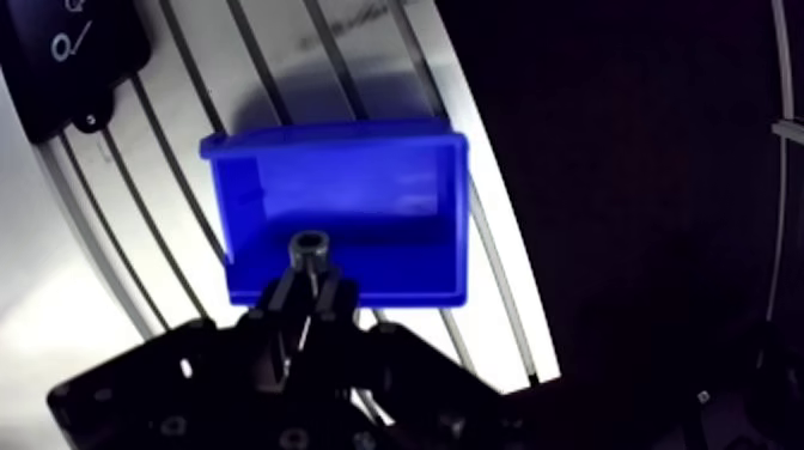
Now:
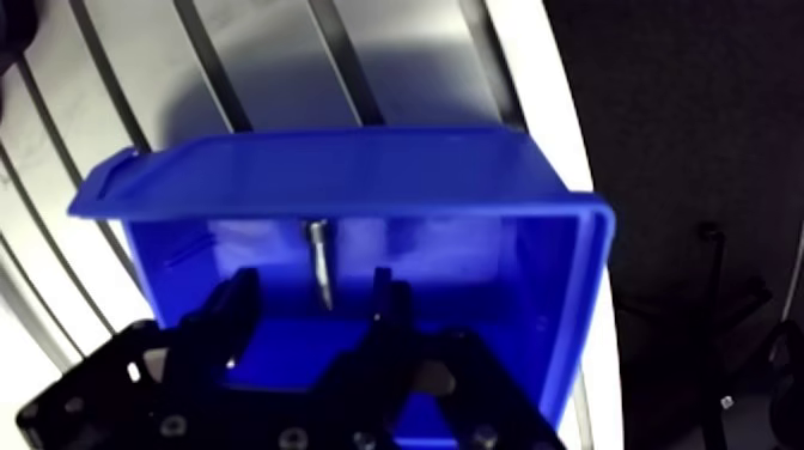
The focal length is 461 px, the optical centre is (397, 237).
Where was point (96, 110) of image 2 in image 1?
[191, 111]
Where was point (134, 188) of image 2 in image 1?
[234, 144]
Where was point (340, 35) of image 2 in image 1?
[344, 71]
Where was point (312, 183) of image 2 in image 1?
[331, 136]
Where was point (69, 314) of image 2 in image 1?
[144, 261]
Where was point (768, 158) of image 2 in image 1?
[736, 174]
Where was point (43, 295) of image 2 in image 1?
[124, 247]
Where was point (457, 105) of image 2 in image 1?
[409, 107]
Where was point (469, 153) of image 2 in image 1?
[410, 127]
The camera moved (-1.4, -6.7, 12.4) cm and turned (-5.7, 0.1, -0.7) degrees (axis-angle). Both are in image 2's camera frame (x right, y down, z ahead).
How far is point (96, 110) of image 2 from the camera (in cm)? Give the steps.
In image 1: (191, 111)
Lens distortion: too large to triangulate
Depth: about 17.2 cm
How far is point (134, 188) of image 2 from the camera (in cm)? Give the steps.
In image 1: (234, 144)
Lens distortion: too large to triangulate
Depth: about 12.7 cm
